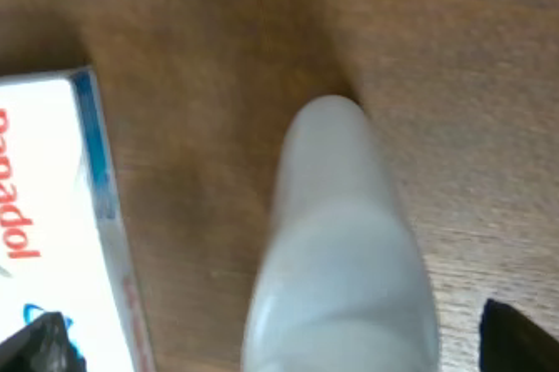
Compute the x-y correction (end-effector frame, no approach) needed to point the gripper at the white box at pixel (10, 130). Report lengths in cm. No need to be exact.
left: 7 and up: 1
How much farther forward along the gripper's axis is the white box than the fingertips, in cm? No need to be exact. Leave out the unit.
7
